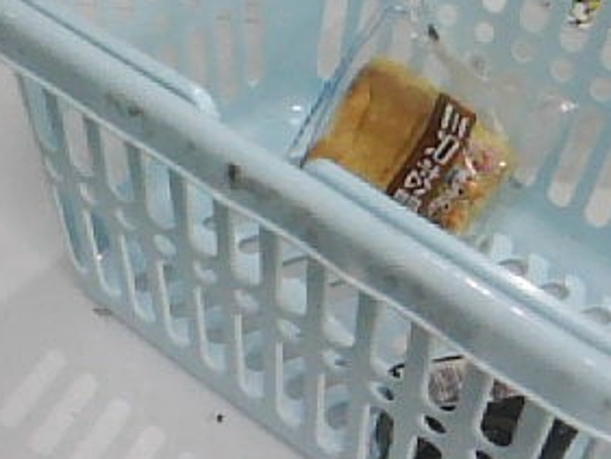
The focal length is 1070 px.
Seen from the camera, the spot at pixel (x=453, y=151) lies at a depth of 440 mm.
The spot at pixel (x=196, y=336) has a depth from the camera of 411 mm.
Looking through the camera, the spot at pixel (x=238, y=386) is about 418 mm away.
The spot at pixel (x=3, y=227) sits 500 mm from the camera.
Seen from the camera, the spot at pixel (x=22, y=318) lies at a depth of 466 mm.
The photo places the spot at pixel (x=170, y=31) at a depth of 463 mm.
